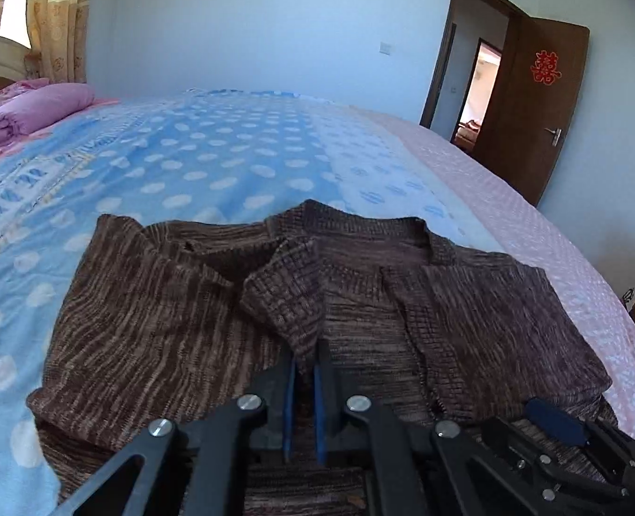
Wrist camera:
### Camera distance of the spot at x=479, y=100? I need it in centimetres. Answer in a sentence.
From the viewpoint of this photo, the spot at x=479, y=100 is 326.6 centimetres away.

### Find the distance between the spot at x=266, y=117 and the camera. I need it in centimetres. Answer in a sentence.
Looking through the camera, the spot at x=266, y=117 is about 59.0 centimetres away.

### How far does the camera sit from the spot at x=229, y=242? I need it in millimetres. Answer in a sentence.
The camera is separated from the spot at x=229, y=242 by 200 millimetres.

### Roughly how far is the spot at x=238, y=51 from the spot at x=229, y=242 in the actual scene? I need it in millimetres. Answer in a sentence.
The segment joining the spot at x=238, y=51 and the spot at x=229, y=242 has a length of 1933 millimetres.

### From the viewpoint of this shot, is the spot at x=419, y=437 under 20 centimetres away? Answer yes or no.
yes

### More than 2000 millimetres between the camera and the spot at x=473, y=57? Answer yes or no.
yes

